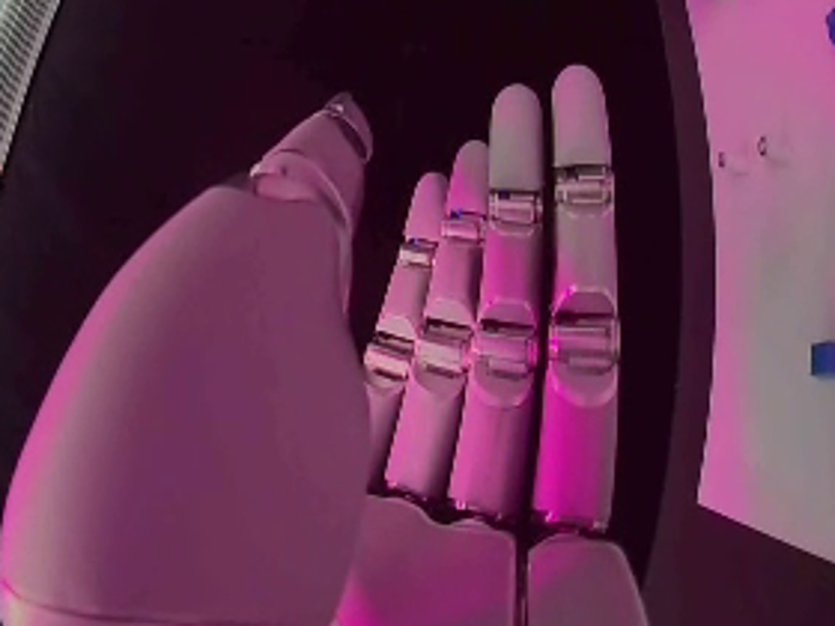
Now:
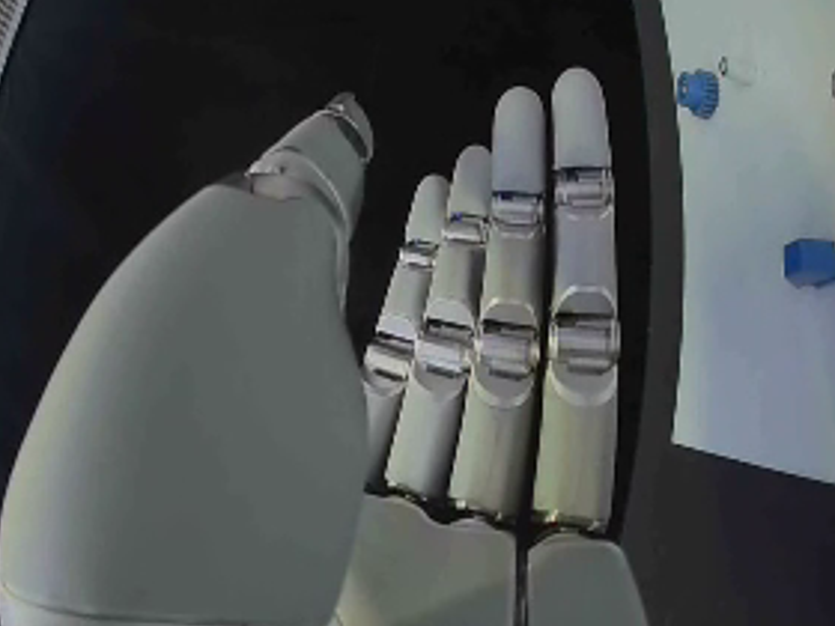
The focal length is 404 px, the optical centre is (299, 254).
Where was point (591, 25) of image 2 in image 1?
[616, 56]
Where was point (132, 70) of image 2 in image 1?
[156, 98]
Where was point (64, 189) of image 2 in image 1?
[87, 215]
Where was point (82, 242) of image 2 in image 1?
[105, 270]
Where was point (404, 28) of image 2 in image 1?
[429, 60]
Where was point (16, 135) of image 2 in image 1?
[39, 159]
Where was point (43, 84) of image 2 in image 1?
[66, 109]
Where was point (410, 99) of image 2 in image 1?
[435, 134]
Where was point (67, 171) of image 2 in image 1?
[90, 197]
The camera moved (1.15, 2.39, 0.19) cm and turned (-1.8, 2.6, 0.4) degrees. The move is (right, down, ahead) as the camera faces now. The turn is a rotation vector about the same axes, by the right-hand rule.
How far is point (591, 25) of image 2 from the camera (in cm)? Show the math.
Match in image 1: (616, 56)
Lens distortion: too large to triangulate
Depth by eye ≈ 53.3 cm
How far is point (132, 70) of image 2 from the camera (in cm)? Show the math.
Match in image 1: (156, 98)
Lens distortion: too large to triangulate
Depth by eye ≈ 81.5 cm
